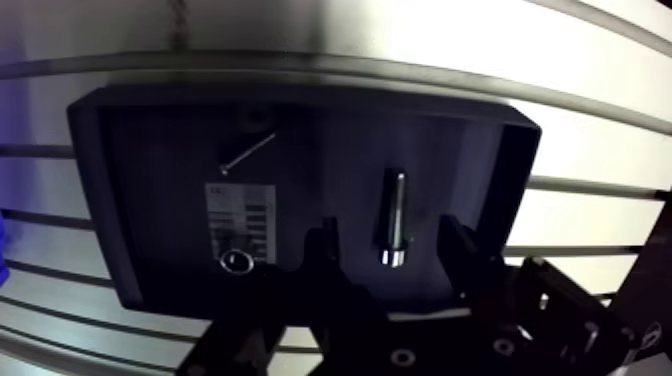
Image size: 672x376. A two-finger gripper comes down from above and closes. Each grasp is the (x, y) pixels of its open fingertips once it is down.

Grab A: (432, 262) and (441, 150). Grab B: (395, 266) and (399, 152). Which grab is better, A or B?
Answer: B

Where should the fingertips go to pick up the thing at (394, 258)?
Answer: [[363, 213], [424, 216]]

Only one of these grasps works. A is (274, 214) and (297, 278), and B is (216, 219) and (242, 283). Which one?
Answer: B

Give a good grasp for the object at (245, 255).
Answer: [[221, 207], [256, 289]]

